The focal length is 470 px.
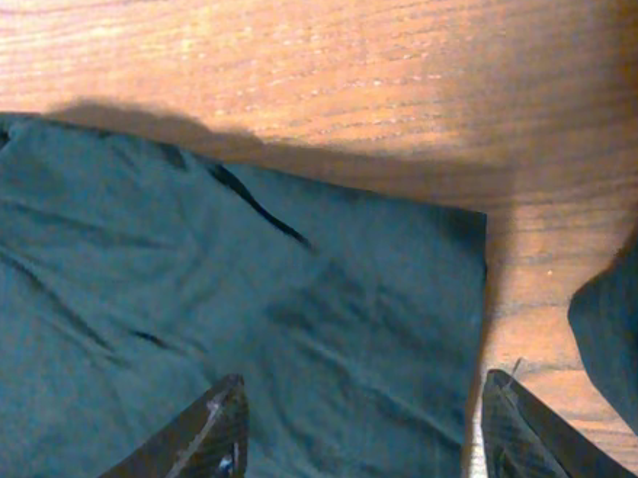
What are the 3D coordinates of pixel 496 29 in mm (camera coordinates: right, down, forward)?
(75, -88, 191)

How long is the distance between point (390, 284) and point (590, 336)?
0.080 metres

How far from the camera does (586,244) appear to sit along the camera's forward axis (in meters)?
0.177

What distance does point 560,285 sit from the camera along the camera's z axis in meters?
0.180

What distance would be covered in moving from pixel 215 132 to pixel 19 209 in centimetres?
11.2

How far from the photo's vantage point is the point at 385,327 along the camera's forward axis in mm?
198

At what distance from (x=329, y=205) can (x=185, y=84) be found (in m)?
0.107

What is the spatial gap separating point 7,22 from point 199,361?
0.232 metres

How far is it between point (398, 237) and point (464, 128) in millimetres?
55

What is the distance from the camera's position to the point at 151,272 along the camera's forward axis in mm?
240

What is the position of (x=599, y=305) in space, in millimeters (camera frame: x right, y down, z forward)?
(106, 25, 169)

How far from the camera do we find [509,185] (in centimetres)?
18.8

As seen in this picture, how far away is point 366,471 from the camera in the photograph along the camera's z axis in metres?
0.200

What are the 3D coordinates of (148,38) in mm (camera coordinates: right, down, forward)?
(-89, -106, 255)

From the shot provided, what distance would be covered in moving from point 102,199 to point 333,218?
121 millimetres

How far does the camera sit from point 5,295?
27.2 cm

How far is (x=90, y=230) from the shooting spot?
0.813 ft

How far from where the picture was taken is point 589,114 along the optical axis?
0.177 m

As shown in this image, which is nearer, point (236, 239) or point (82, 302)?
point (236, 239)

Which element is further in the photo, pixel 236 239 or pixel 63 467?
pixel 63 467

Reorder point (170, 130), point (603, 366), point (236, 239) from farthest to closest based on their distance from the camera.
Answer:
point (170, 130), point (236, 239), point (603, 366)

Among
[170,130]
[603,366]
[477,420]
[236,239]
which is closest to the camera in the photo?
[603,366]
